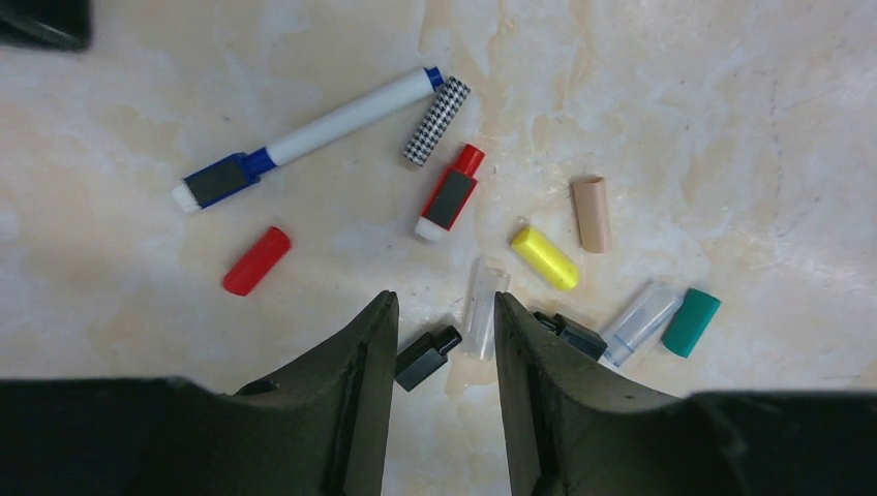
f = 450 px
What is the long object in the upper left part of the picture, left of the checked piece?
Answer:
A white marker with a blue cap
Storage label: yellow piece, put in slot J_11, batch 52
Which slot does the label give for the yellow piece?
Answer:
The label says the yellow piece goes in slot J_11.
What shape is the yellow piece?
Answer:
A short cylinder
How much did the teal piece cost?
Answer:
The photo doesn't show what the teal piece cost, so I can't tell.
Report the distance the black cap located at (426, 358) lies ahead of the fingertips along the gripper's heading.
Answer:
6mm
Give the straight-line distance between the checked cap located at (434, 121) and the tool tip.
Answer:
71mm
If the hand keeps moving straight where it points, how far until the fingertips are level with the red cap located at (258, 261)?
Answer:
30mm
